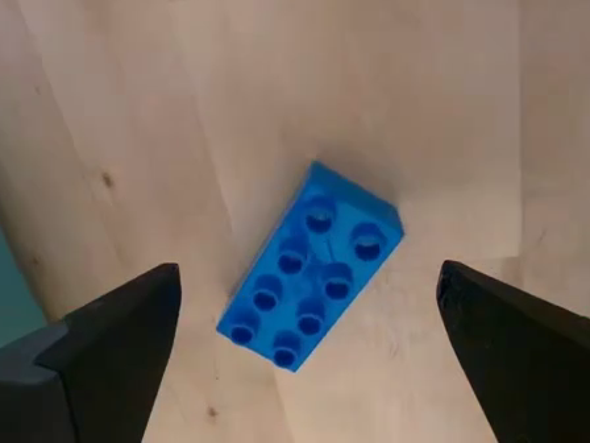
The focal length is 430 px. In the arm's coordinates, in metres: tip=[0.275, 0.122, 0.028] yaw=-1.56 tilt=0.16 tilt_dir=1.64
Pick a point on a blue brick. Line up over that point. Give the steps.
Blue brick: at (311, 265)
Spot straight below the gripper: (323, 242)
Offset right in the picture ~ -0.004 m
Offset up in the picture ~ -0.009 m
Picture right, in the arm's axes = (cos(yaw), sin(yaw)) = (cos(-1.56), sin(-1.56)) = (0.011, -1.000)
Picture up, in the arm's axes = (-sin(yaw), cos(yaw)) = (1.000, 0.011)
Move = offset right * picture right + offset up * picture up = -0.004 * (0.011, -1.000) + (-0.009) * (1.000, 0.011) = (-0.009, 0.004) m
Goal = tip + move = (0.275, 0.122) + (-0.009, 0.004) = (0.266, 0.126) m
Length of the move = sqrt((-0.009)**2 + 0.004**2) = 0.010 m
Lined up before the move (within 0.02 m)? 0.010 < 0.02, so yes
